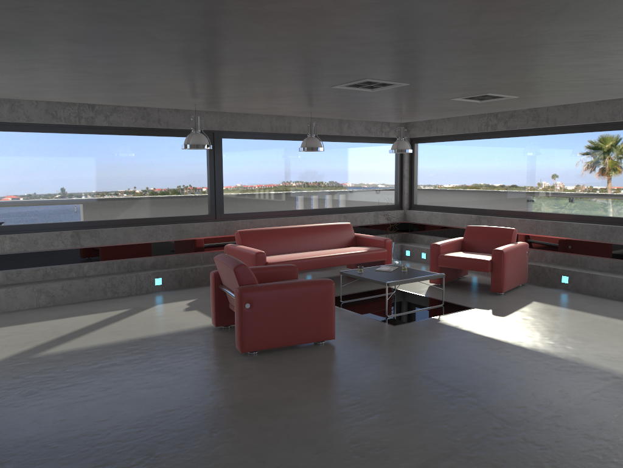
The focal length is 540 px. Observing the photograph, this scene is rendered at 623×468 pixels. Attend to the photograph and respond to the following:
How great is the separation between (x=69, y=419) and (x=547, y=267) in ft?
22.9

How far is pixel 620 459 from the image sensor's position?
3.33 m

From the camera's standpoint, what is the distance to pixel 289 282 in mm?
5412

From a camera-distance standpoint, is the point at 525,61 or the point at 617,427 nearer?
the point at 617,427

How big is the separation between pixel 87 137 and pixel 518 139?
272 inches

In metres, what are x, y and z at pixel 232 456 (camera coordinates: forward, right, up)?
(3.39, -0.50, -1.40)

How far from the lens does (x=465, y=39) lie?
3603 mm

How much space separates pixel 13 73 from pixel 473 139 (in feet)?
25.1

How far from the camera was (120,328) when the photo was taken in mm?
6232

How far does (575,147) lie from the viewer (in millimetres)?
8392

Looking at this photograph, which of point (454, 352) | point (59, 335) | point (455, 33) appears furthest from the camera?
point (59, 335)

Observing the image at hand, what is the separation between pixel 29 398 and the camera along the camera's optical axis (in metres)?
4.29

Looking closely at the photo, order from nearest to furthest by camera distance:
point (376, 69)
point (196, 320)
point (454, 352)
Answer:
point (376, 69) < point (454, 352) < point (196, 320)

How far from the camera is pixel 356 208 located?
10709 millimetres

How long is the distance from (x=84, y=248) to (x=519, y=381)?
608 cm

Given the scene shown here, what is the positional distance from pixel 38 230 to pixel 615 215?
27.2 feet

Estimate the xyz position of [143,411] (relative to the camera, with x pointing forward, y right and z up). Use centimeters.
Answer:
(405, -126, -133)

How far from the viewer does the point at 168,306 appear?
7210 millimetres

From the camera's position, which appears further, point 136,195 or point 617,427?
point 136,195

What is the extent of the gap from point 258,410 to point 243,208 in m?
5.64

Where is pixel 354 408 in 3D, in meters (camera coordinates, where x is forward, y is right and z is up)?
(4.07, 0.32, -1.31)

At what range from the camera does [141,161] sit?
8293mm

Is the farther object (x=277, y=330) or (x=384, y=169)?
(x=384, y=169)
